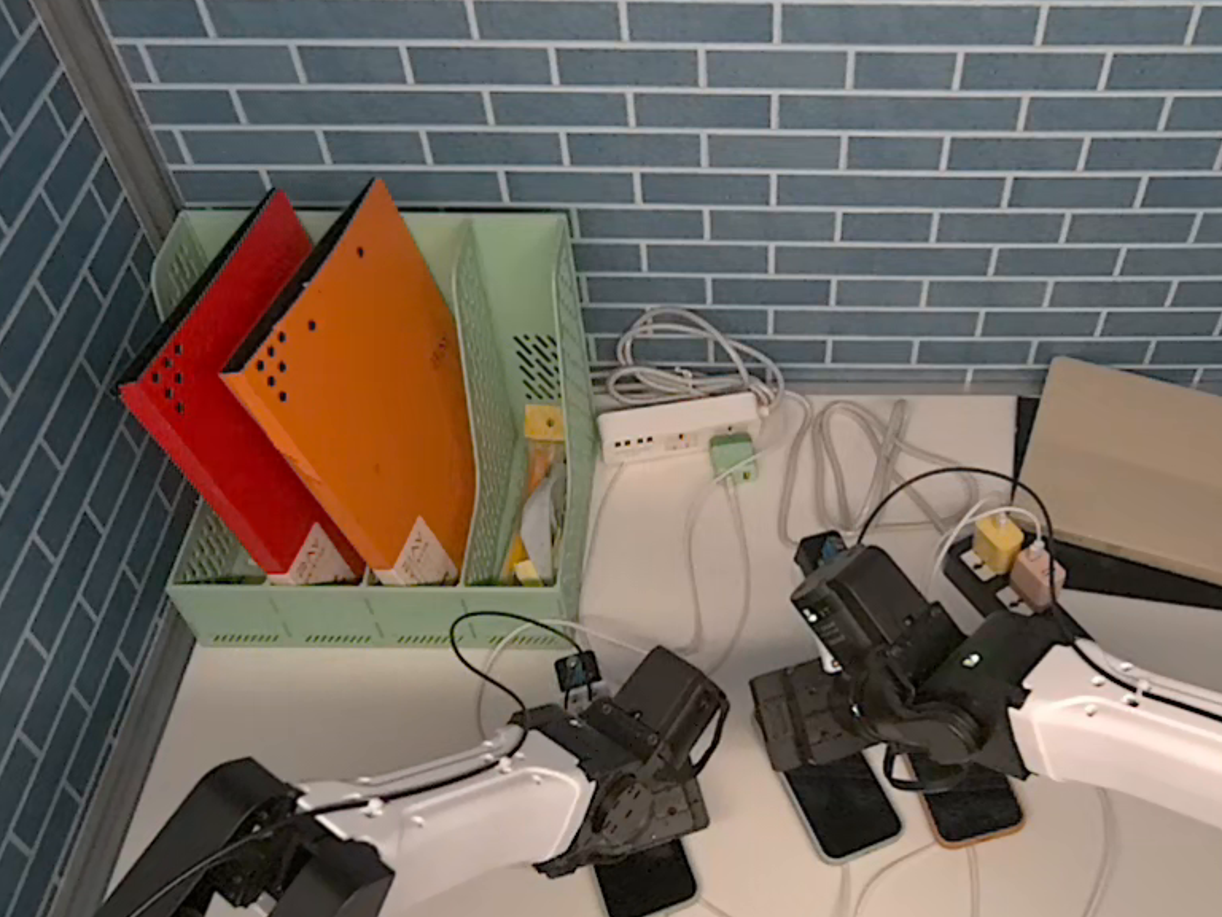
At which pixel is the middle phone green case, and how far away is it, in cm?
(840, 819), 90.4 cm
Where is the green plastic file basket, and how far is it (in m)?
(509, 293), 1.052 m
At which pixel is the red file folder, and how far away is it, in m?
(179, 392), 0.844 m
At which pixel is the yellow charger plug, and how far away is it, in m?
(998, 540), 1.024 m
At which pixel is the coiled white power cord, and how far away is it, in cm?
(882, 468), 114.3 cm
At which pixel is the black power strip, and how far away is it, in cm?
(993, 589), 104.4 cm
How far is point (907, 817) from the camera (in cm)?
93.3
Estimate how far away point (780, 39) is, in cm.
97.1
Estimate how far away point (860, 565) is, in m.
0.680
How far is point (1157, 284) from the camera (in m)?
1.168
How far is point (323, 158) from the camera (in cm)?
105.8
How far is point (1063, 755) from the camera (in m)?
0.597
